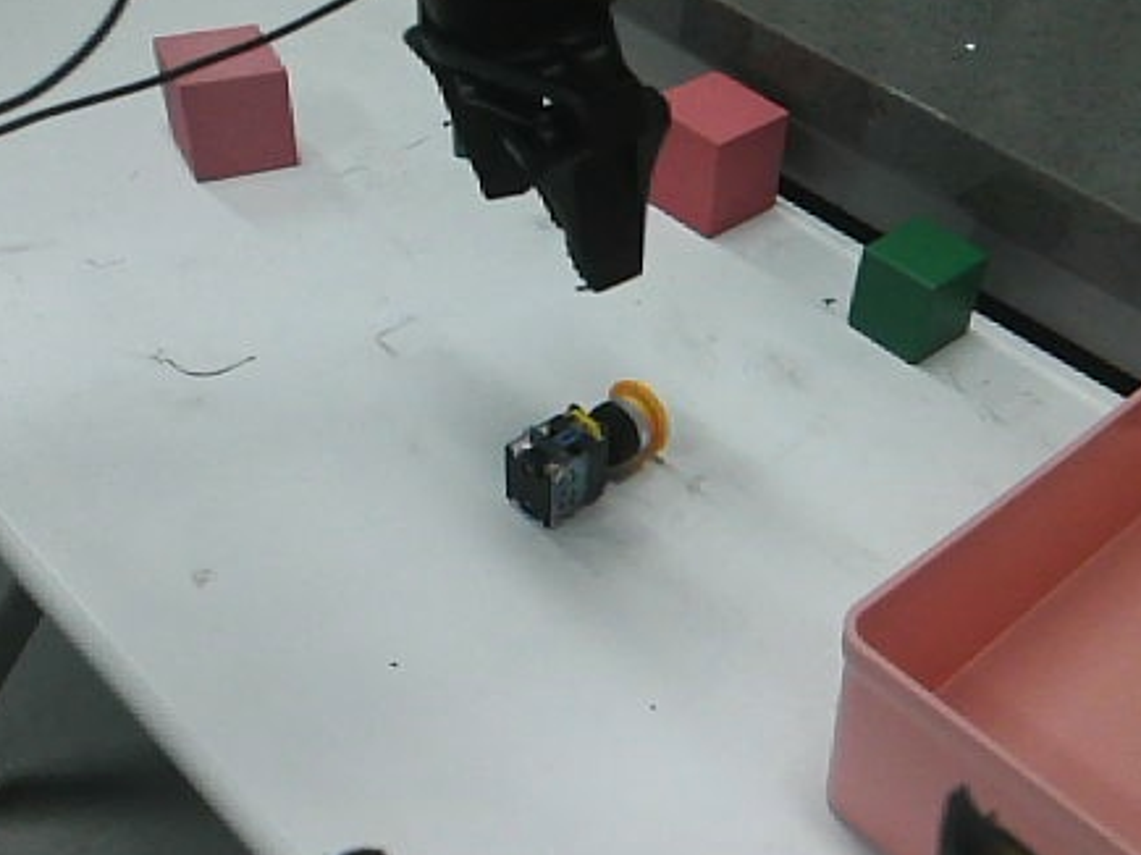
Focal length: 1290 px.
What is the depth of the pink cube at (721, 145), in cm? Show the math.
True size ≈ 8.9 cm
Edge pixels: (707, 235), (732, 79)
Size in pixels = √((732 − 707)² + (235 − 79)²) = 158 px
Distance = focal length × true size / size in pixels = 1290 × 8.9 / 158 = 72.7 cm
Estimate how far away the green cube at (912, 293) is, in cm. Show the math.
True size ≈ 6.7 cm
Edge pixels: (884, 345), (947, 230)
Size in pixels = √((947 − 884)² + (345 − 230)²) = 131 px
Distance = focal length × true size / size in pixels = 1290 × 6.7 / 131 = 66.0 cm
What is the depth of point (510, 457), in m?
0.57
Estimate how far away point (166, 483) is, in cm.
58.4
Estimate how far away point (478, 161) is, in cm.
47.8
